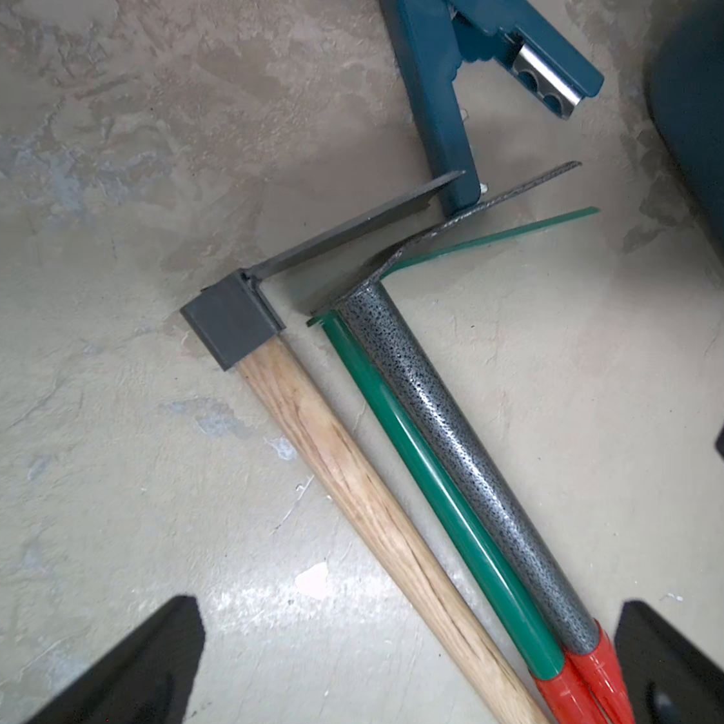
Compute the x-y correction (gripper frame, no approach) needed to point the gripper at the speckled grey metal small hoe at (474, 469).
2.7cm to the right / 3.8cm down
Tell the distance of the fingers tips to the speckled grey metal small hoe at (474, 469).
About 10.8cm
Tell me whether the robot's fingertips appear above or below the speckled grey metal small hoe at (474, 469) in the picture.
Below
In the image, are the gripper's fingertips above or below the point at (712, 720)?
Above
